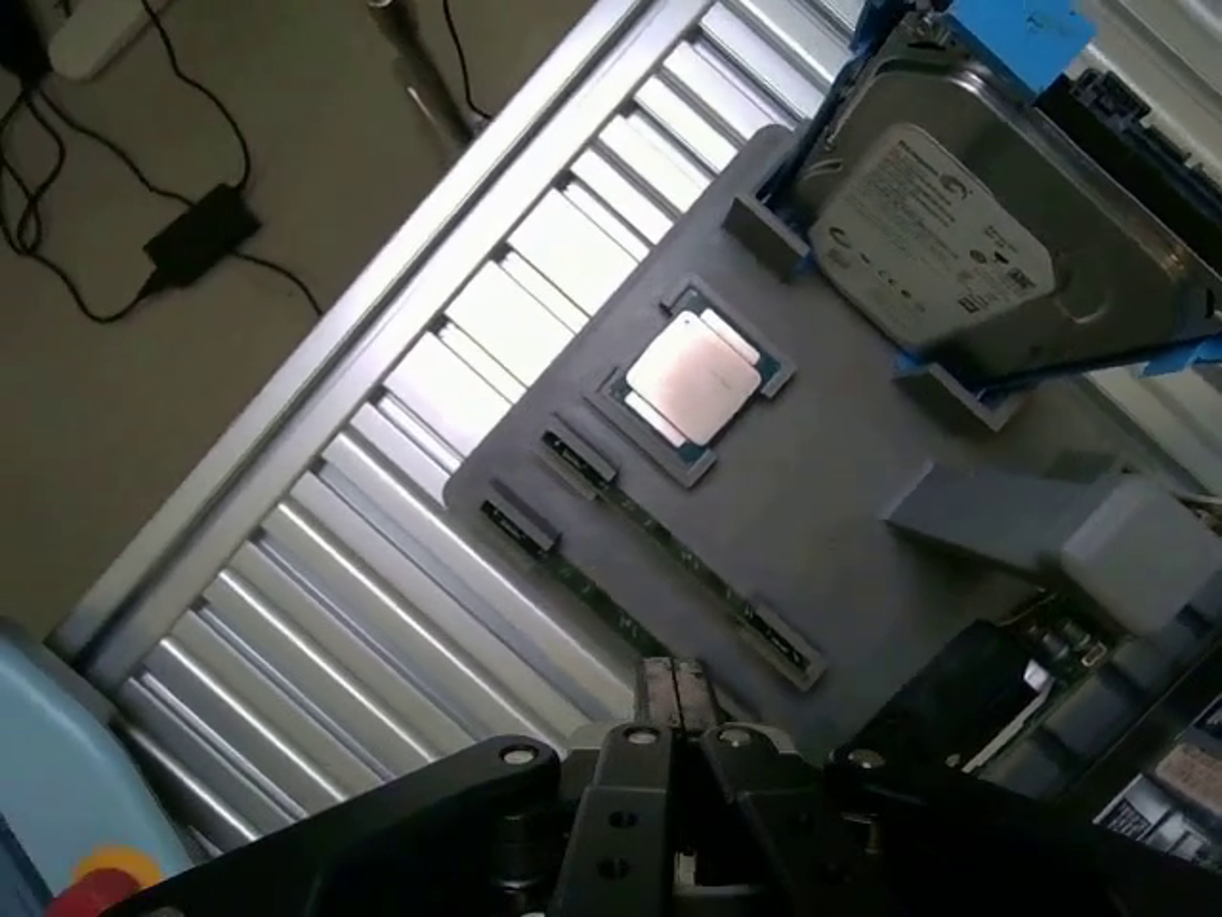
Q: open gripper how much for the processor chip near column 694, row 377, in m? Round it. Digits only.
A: 0.04
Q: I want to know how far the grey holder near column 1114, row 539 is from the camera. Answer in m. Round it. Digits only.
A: 0.17
